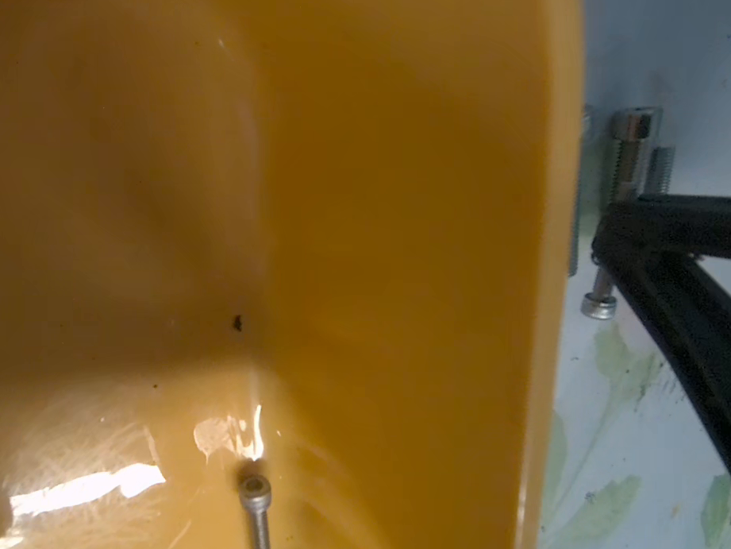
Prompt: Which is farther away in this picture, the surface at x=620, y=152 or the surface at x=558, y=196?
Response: surface at x=620, y=152

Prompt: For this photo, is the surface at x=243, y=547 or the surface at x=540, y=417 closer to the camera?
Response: surface at x=540, y=417

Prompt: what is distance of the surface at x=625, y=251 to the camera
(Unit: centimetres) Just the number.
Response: 14.6

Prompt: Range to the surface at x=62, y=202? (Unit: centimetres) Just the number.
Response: 9.3

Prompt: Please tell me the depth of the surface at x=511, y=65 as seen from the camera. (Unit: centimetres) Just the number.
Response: 7.3

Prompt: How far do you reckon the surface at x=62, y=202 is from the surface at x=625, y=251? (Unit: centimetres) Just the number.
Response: 12.8

